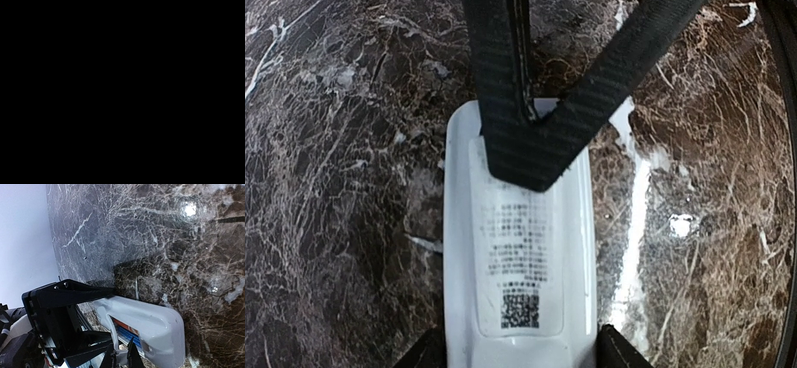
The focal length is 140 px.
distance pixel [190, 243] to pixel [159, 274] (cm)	3.2
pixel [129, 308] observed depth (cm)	10.9
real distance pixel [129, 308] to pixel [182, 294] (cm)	4.5
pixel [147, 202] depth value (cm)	8.1
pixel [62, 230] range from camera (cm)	32.0
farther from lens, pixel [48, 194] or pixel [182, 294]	pixel [48, 194]
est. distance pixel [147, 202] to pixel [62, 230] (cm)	29.9
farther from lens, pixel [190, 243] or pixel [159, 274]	pixel [159, 274]
